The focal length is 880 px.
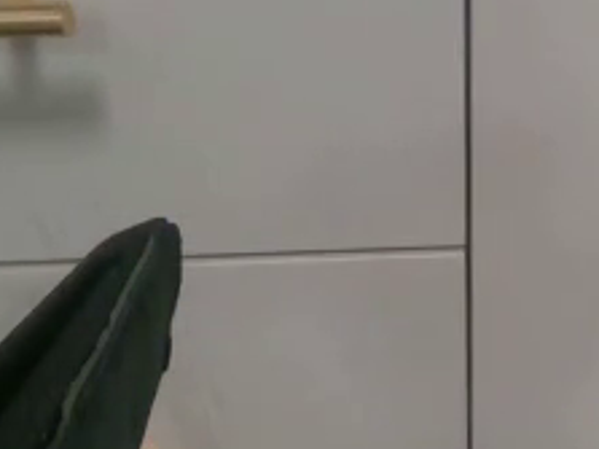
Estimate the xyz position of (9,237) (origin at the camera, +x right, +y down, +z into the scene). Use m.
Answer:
(-0.107, 0.006, 0.354)

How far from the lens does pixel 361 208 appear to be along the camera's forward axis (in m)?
0.33

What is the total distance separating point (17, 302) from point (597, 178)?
0.768 feet

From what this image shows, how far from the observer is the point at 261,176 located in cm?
33.0

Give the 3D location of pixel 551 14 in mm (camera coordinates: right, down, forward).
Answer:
(84, -70, 285)

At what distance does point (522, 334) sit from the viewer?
14.25 inches

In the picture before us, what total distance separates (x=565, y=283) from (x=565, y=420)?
82 millimetres

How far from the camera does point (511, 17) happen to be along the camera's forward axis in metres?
0.29

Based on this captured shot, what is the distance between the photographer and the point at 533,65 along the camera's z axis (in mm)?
296

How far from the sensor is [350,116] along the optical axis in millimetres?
313

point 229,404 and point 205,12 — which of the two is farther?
point 229,404

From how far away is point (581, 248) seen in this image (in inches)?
13.20

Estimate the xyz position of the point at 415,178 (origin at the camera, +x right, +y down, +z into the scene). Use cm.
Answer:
(4.4, -1.7, 32.5)

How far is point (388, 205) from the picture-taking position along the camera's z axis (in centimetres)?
33.2

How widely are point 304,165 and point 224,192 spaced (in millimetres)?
32

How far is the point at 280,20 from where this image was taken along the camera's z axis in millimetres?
296

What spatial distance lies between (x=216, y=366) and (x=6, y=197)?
0.11 m

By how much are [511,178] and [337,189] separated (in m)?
0.07

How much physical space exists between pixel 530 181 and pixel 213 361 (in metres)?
0.16
